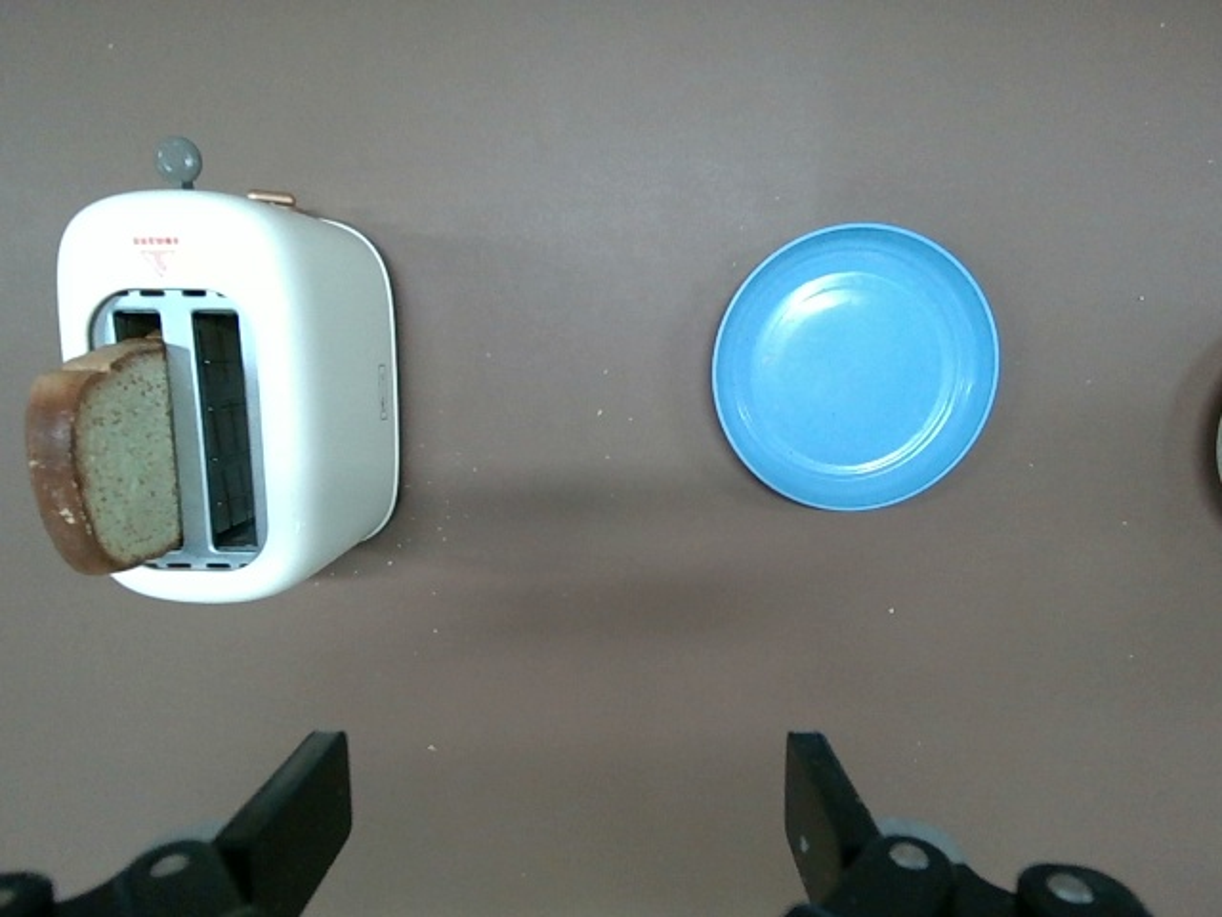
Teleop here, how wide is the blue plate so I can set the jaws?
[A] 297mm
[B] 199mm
[B]

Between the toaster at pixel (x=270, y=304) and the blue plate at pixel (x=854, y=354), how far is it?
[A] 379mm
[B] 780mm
[A]

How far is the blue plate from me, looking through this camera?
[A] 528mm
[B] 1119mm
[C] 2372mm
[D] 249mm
[A]

